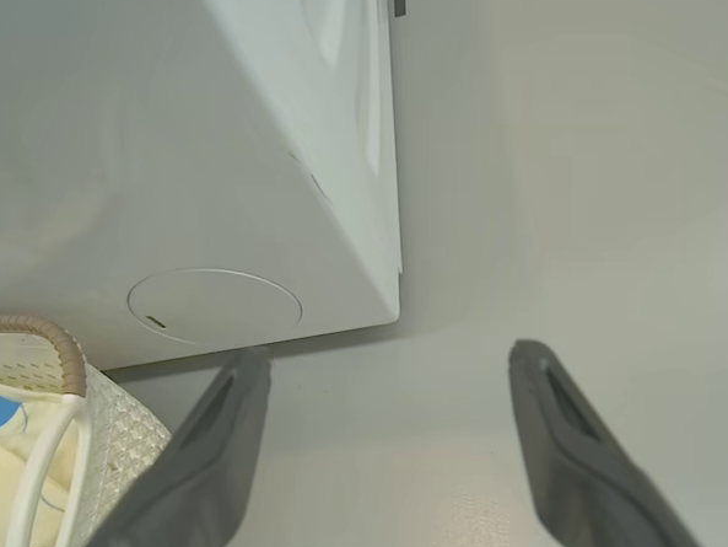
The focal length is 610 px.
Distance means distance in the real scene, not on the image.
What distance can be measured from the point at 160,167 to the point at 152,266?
0.286ft

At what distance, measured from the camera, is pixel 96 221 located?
0.338 metres

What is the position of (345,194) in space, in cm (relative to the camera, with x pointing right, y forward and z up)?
(-1.1, 36.1, 4.6)

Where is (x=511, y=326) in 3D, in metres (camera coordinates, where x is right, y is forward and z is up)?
(0.110, 0.446, -0.039)

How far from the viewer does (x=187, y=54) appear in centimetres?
25.4

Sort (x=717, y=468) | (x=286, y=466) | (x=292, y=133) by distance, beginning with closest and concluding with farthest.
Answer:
(x=292, y=133)
(x=717, y=468)
(x=286, y=466)

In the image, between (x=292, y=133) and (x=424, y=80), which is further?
(x=424, y=80)

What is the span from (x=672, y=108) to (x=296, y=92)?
0.354m

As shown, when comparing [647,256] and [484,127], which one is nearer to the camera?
[647,256]

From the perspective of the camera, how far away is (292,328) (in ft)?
1.460

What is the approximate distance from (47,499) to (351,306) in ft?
0.758

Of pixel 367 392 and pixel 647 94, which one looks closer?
pixel 367 392

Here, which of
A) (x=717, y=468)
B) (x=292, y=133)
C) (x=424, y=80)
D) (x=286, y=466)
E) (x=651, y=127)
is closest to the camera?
(x=292, y=133)

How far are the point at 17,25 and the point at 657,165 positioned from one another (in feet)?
1.433

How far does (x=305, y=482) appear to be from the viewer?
1.417ft

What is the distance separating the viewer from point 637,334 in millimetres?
414

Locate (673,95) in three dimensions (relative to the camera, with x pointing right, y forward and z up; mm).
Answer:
(260, 513, 150)

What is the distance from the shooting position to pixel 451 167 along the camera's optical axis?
0.545 m

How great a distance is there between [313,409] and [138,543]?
39.6cm

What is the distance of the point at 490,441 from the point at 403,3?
0.500 meters

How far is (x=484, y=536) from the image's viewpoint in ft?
1.226

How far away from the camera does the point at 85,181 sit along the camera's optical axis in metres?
0.312

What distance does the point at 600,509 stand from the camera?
77mm
